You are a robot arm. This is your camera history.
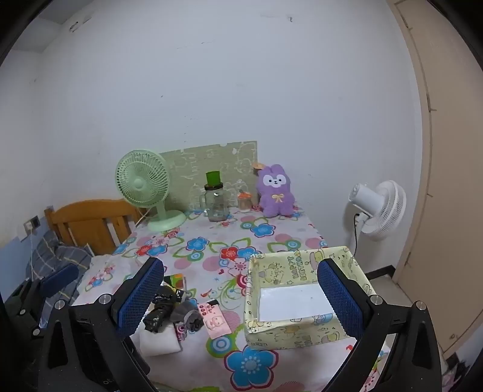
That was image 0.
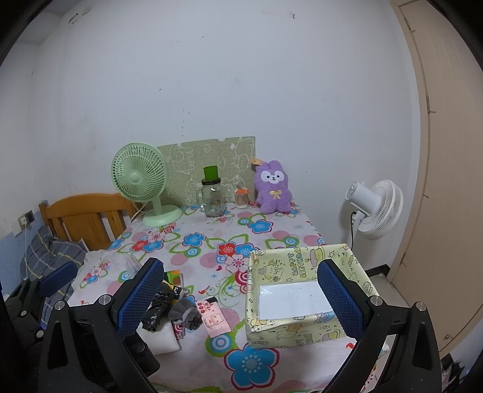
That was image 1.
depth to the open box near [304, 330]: 0.199 m.
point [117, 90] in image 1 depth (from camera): 0.594 m.
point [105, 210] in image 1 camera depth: 0.781 m.
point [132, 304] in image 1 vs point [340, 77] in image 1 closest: Point [132, 304] in image 1.
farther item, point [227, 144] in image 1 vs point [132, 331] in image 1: Point [227, 144] in image 1.
